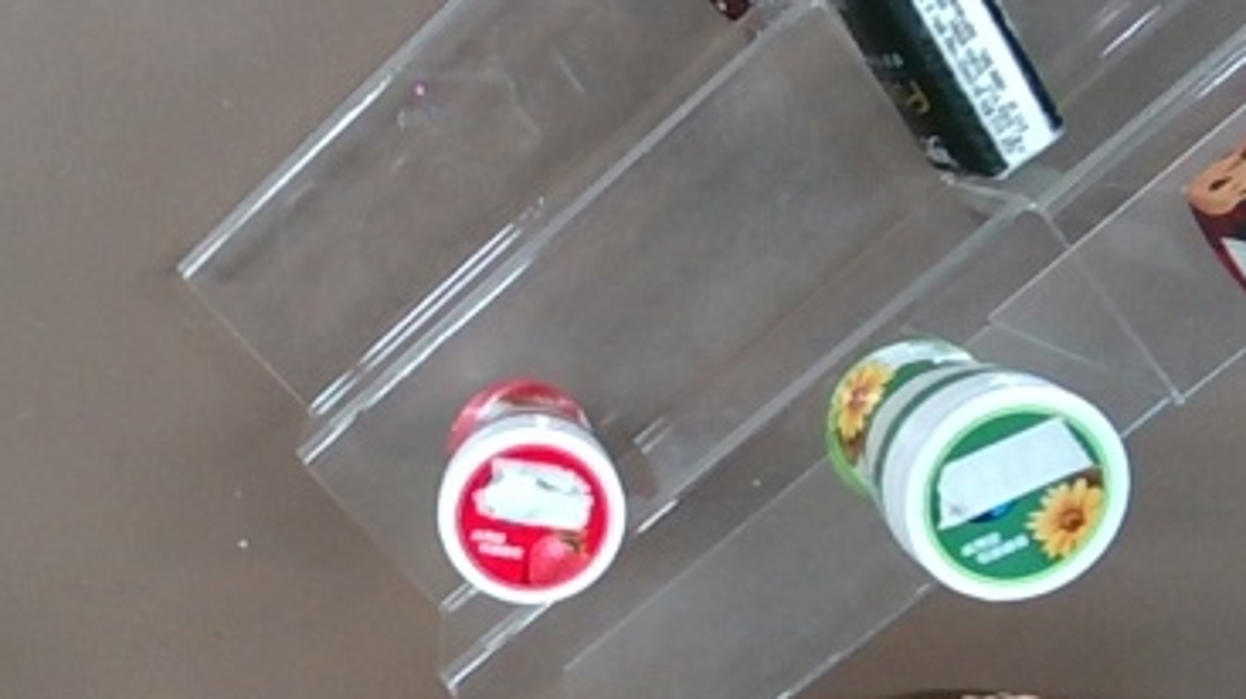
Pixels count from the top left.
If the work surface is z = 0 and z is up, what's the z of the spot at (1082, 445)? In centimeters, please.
23.0
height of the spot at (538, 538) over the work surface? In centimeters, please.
17.0
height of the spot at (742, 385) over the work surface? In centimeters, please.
0.0
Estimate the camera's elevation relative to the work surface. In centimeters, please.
54.1
